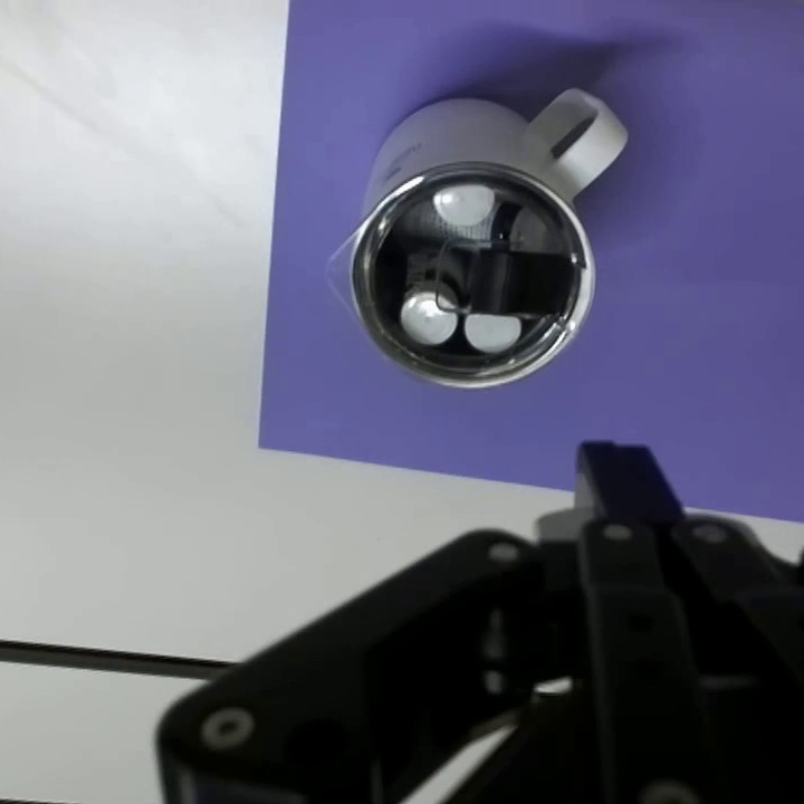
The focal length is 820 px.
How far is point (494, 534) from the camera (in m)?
0.122
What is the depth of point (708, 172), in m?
0.367
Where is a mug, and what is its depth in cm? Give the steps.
Location: (479, 180)
Edges: (363, 205), (592, 255)
Size in the image = sqrt((592 - 363)**2 + (255 - 205)**2) = 234 px
True size ~ 7.9 cm
Depth = focal length * true size / size in the image = 820 * 7.9 / 234 = 27.7 cm
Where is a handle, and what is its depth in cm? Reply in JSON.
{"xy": [578, 149], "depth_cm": 28.0}
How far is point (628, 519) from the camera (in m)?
0.133
